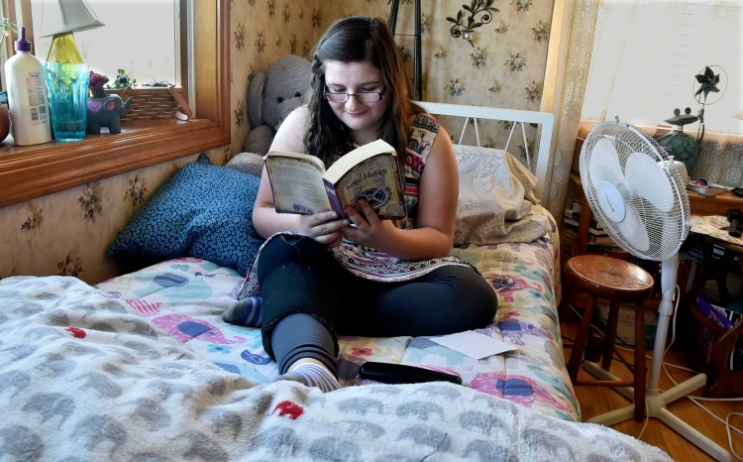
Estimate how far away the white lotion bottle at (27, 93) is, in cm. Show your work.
Endpoints: (21, 26), (36, 144)
Physical size ≈ 25.2 cm
Size in pixels = √((36 − 21)² + (144 − 26)²) = 119 px
Focal length ≈ 610 px
Distance from the camera = focal length × physical size / size in pixels = 610 × 25.2 / 119 = 129.2 cm
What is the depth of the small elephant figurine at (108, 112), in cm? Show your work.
Endpoints: (87, 103), (131, 103)
Physical size ≈ 11.0 cm
Size in pixels = 131 − 87 = 44 px
Distance from the camera = focal length × physical size / size in pixels = 610 × 11.0 / 44 = 152.5 cm
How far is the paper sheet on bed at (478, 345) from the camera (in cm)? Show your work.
Endpoints: (429, 338), (516, 349)
Physical size ≈ 17.2 cm
Size in pixels = √((516 − 429)² + (349 − 338)²) = 88 px
Distance from the camera = focal length × physical size / size in pixels = 610 × 17.2 / 88 = 119.2 cm
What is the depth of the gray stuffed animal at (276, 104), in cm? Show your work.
Endpoints: (276, 60), (265, 153)
Physical size ≈ 33.9 cm
Size in pixels = √((276 − 265)² + (153 − 60)²) = 94 px
Distance from the camera = focal length × physical size / size in pixels = 610 × 33.9 / 94 = 220.0 cm
